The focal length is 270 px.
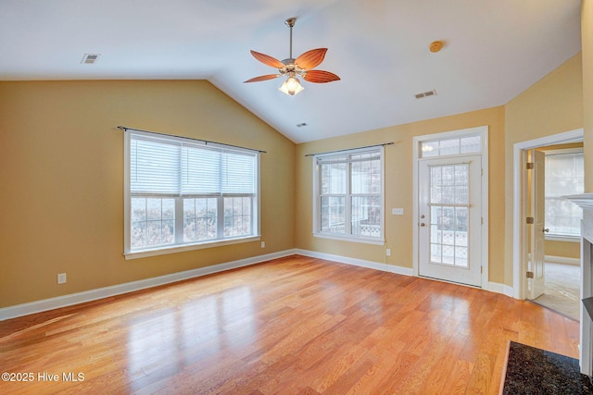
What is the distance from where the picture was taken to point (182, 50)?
3223mm

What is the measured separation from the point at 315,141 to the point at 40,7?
461cm

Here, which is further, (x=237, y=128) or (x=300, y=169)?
(x=300, y=169)

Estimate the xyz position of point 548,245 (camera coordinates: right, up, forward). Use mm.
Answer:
(5356, -1022, 5648)

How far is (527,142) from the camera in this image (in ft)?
11.0

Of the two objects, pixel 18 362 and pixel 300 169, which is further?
pixel 300 169

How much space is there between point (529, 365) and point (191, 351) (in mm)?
2471

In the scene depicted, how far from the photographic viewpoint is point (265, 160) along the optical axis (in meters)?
5.68

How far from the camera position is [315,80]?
9.56 ft

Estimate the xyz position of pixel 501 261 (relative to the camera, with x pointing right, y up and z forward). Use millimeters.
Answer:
(2889, -900, 3748)

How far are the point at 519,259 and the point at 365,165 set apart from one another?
9.14ft

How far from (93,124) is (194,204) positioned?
5.82 feet

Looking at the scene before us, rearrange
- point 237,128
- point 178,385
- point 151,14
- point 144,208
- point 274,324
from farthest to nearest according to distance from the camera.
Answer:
point 237,128, point 144,208, point 274,324, point 151,14, point 178,385

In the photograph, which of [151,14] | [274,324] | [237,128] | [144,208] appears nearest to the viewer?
[151,14]

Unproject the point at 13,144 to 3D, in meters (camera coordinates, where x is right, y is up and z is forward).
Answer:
(-3.16, 0.59, 2.97)

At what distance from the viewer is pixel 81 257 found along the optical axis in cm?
341

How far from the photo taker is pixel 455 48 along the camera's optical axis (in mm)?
3037

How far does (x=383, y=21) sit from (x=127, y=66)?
10.1 ft

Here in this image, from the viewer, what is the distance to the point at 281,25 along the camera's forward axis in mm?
3076

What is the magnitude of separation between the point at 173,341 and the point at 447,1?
414cm

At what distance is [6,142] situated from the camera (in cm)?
294

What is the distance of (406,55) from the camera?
3275 mm

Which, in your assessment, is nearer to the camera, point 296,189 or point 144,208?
point 144,208
